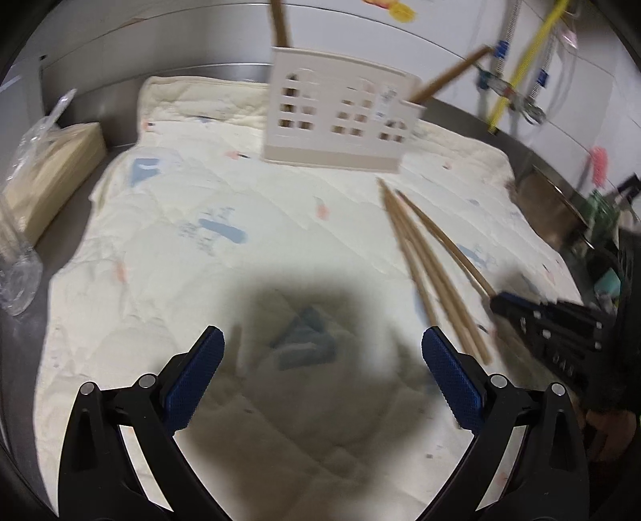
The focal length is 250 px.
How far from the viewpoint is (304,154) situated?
279 millimetres

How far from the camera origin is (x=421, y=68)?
0.312 meters

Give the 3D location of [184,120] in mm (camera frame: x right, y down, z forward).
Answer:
(-205, -205, 281)

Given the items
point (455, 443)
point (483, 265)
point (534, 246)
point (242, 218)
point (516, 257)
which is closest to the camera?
point (455, 443)

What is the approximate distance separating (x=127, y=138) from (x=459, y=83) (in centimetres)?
61.6

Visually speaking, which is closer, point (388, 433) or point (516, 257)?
point (388, 433)

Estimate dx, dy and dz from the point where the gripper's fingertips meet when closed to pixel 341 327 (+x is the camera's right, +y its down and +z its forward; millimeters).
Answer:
(13, 11, 30)

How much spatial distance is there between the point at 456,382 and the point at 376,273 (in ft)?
0.423

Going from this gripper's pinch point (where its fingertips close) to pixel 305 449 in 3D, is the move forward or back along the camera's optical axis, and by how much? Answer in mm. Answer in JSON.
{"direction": "back", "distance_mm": 27}

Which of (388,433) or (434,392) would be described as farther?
(434,392)

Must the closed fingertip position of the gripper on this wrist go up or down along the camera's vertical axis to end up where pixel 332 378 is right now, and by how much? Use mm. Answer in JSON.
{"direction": "down", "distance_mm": 37}

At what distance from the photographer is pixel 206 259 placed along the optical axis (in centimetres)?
17.3

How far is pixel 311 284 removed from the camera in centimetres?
17.8

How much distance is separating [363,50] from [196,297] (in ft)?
1.357

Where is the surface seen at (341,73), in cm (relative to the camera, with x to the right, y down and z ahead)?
(1.9, -19.4, 20.3)

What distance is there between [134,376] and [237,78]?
14.66 inches

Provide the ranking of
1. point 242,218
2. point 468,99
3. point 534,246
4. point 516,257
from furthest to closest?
point 468,99 → point 534,246 → point 516,257 → point 242,218

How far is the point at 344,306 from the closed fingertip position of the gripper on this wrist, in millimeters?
44

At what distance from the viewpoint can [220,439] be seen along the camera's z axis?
3.81 inches

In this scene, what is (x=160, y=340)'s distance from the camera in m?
0.124

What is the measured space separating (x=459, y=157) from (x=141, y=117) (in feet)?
1.895

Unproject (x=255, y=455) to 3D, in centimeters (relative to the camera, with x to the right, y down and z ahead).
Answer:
(-3.5, 10.3, 9.6)

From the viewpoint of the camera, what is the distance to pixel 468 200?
33.1 centimetres

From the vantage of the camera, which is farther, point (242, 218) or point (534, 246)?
point (534, 246)

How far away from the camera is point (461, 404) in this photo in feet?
0.215

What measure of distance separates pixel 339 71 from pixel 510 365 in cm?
32.4

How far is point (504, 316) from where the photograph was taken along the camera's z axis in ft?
0.545
